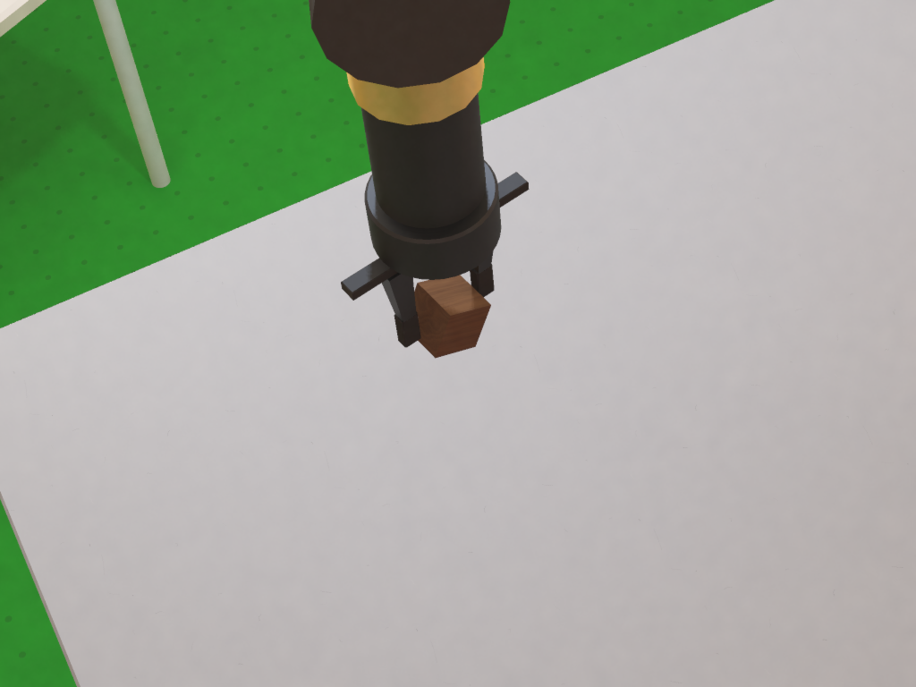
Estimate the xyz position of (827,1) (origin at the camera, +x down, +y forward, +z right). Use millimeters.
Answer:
(-267, 1324, 288)

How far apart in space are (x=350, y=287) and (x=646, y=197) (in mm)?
484

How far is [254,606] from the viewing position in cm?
104.2

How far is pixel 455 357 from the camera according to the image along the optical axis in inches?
45.03

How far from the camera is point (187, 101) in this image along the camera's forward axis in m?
2.62

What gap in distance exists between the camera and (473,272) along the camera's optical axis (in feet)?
2.74

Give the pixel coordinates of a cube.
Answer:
(449,315)

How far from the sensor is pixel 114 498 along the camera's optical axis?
1096 millimetres

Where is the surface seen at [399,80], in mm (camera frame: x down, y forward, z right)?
(-102, 659, -23)

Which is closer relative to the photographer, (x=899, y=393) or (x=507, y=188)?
(x=507, y=188)

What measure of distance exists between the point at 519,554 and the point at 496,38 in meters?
0.47

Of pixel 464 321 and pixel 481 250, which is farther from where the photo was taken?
pixel 464 321

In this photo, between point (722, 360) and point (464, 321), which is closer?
point (464, 321)

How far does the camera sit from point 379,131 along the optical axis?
2.337 feet

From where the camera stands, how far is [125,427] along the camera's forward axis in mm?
1129

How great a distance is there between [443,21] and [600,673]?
1.597ft

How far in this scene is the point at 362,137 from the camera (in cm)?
255.0

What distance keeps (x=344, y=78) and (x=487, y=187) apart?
6.229 feet
